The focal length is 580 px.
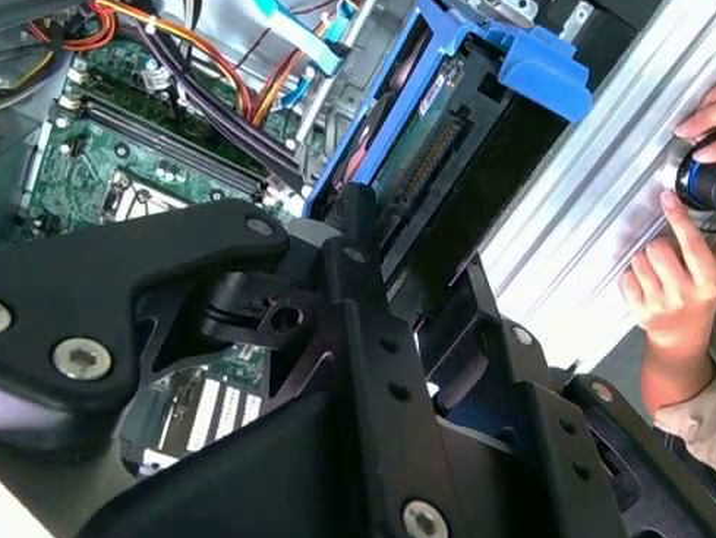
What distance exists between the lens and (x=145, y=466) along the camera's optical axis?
424 millimetres

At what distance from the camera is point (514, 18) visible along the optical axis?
0.851 feet

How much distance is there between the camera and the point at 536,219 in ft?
1.58

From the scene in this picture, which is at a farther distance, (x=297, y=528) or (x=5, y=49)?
(x=5, y=49)

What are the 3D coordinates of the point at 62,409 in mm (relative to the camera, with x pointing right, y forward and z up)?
(-32, 62, -15)

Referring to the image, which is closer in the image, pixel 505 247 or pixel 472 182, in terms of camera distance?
pixel 472 182

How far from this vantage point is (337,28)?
32.2 cm

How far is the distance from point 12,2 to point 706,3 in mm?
430

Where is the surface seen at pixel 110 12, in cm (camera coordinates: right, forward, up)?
(-14.3, 33.6, 14.8)

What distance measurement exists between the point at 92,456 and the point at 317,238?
0.07m

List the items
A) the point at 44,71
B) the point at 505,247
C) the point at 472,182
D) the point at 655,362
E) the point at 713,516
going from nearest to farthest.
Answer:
the point at 713,516, the point at 472,182, the point at 44,71, the point at 505,247, the point at 655,362

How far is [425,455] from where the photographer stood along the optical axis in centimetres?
7.5

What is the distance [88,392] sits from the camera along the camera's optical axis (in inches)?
2.51

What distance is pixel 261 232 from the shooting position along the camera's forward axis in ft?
0.36

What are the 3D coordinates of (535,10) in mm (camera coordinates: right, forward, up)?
(77, 251, 111)

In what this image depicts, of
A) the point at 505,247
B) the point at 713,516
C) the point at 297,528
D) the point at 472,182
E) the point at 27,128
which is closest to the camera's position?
the point at 297,528

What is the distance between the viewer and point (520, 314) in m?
0.53

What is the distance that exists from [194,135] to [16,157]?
5.11 inches

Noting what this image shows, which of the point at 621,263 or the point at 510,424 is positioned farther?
the point at 621,263

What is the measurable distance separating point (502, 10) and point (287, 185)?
16.4cm

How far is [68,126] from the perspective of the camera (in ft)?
1.35

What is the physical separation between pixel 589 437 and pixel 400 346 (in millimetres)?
35

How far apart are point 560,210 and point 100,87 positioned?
0.36 meters
